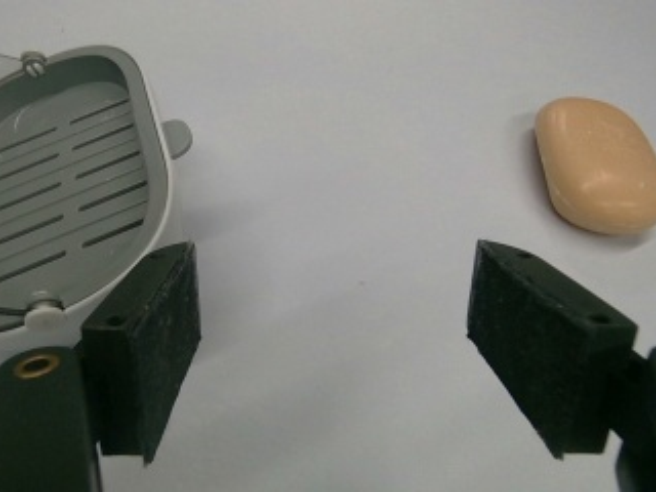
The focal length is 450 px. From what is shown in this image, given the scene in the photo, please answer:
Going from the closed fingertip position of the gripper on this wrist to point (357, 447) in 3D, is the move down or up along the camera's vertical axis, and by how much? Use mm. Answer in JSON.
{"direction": "down", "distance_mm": 61}

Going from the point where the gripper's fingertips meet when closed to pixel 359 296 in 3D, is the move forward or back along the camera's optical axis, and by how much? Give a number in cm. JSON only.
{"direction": "forward", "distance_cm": 7.4}

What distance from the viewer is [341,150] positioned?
23.9 cm

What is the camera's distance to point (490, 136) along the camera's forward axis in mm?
264

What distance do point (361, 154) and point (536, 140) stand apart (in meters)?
0.10

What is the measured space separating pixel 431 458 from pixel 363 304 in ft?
0.20

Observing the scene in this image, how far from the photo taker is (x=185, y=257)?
0.305ft

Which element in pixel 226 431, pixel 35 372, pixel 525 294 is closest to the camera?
pixel 35 372

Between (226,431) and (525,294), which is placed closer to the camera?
(525,294)

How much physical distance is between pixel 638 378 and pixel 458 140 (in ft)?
0.67

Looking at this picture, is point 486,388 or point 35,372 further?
point 486,388

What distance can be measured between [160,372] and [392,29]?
0.31m

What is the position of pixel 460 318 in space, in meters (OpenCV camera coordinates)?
(0.054, 0.030, 0.189)

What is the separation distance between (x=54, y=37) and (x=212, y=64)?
0.336 feet

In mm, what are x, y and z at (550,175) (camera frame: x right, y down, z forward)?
(109, -35, 230)

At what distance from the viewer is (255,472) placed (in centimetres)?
14.3

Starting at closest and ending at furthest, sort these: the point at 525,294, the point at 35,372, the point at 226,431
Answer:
the point at 35,372 < the point at 525,294 < the point at 226,431

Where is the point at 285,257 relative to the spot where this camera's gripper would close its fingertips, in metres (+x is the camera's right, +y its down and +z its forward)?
(-0.018, -0.003, 0.080)

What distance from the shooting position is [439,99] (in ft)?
0.91

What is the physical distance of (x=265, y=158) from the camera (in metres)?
0.23

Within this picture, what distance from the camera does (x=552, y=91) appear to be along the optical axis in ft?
0.99

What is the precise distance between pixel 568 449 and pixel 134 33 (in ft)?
1.03

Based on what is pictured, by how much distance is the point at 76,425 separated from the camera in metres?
0.05

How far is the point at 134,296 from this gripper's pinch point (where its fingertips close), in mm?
51

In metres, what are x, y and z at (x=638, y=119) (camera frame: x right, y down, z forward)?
(0.192, -0.079, 0.293)

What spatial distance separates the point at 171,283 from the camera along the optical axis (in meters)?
0.08
